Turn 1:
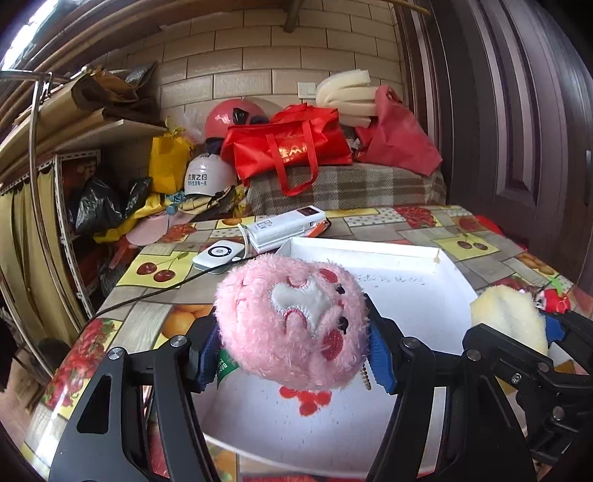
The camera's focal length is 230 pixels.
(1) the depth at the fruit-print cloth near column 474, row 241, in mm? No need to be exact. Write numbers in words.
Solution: four hundred five millimetres
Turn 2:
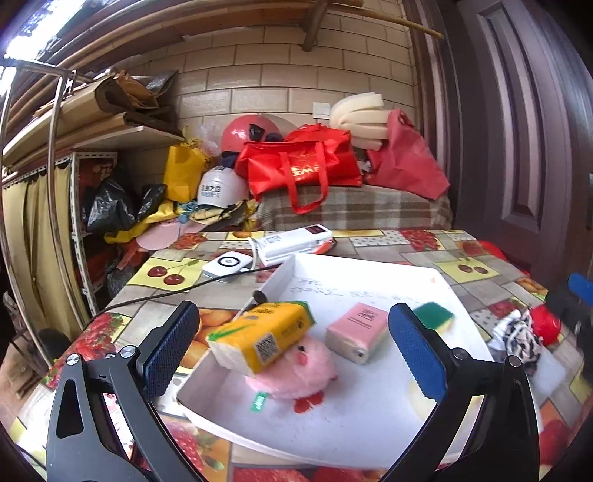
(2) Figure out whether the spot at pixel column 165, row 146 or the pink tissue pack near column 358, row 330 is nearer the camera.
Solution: the pink tissue pack near column 358, row 330
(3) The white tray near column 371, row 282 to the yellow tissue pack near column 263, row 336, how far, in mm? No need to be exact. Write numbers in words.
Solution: two hundred forty-six millimetres
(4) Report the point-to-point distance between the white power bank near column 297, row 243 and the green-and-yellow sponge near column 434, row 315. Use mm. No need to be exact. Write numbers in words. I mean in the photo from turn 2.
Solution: two hundred seventy-eight millimetres
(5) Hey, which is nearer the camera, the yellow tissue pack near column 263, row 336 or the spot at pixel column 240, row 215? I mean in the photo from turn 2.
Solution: the yellow tissue pack near column 263, row 336
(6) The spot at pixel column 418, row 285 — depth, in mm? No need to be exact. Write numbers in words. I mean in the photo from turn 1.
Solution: two hundred eighty-five millimetres
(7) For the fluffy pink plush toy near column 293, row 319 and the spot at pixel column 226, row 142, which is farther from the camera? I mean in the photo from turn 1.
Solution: the spot at pixel column 226, row 142
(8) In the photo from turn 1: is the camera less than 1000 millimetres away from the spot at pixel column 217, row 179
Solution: yes
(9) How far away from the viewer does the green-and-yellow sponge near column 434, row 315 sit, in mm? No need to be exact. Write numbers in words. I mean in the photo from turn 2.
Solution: two hundred twenty-two millimetres
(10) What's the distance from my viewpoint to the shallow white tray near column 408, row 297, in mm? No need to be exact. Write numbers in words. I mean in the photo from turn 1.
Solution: two hundred sixty-three millimetres
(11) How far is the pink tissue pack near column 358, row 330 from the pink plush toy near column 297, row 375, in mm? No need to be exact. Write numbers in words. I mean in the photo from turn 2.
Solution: eighty-seven millimetres
